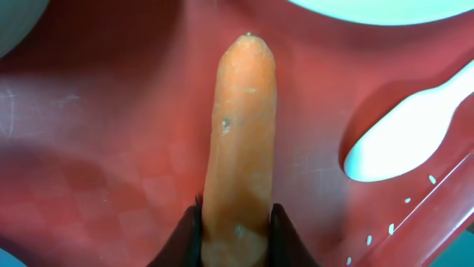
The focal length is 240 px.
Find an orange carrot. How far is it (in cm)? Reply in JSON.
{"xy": [241, 133], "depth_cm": 7.7}
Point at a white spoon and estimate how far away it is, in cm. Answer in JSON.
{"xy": [401, 137], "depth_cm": 10.5}
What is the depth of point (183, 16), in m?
0.078
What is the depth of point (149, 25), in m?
0.077
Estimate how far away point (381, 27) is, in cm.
9.4
